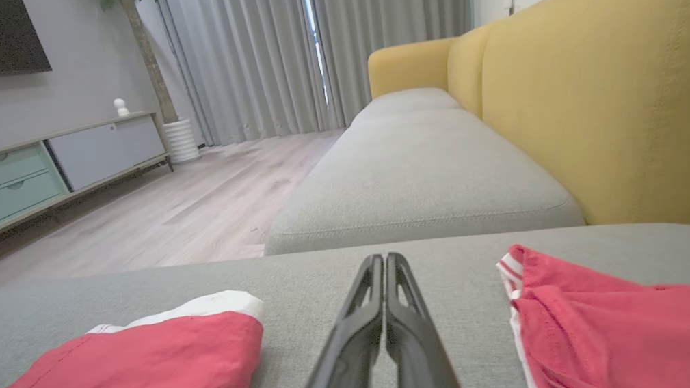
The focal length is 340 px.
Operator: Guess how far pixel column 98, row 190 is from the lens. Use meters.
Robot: It's 2.702 meters away.
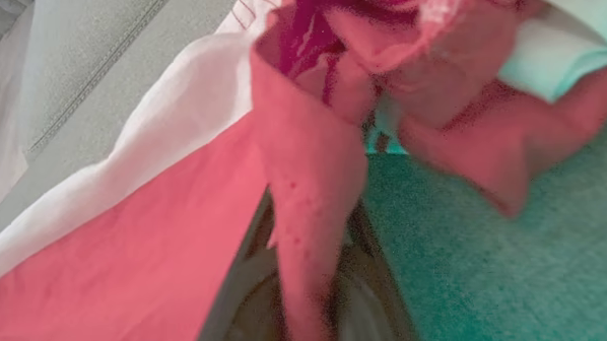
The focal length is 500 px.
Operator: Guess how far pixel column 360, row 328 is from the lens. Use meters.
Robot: It's 0.080 meters away.
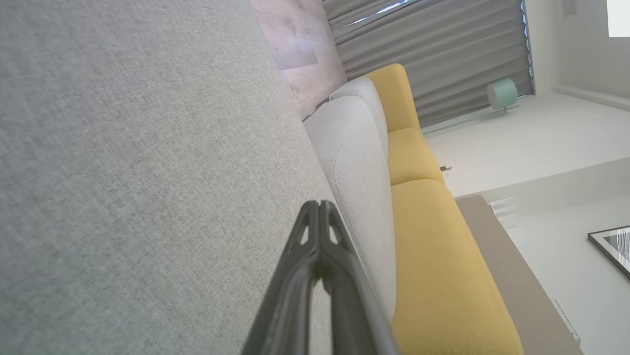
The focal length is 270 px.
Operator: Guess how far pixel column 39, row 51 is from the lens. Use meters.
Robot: It's 0.108 meters away.
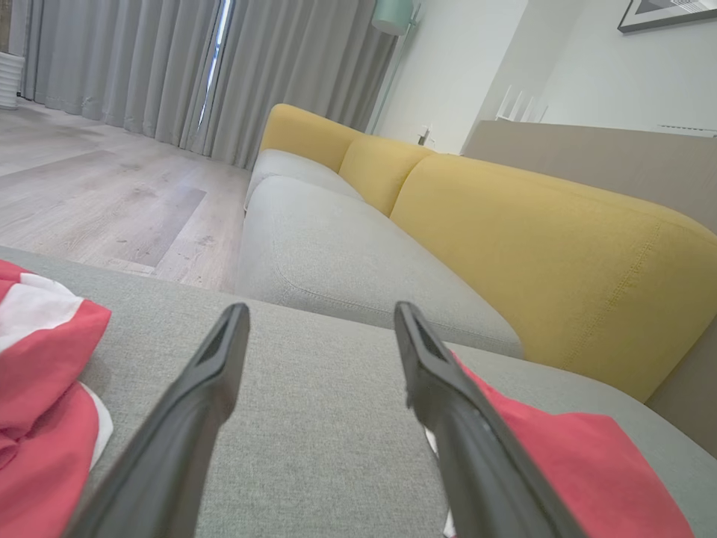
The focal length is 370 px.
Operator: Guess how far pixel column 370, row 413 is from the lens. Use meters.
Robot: It's 0.284 meters away.
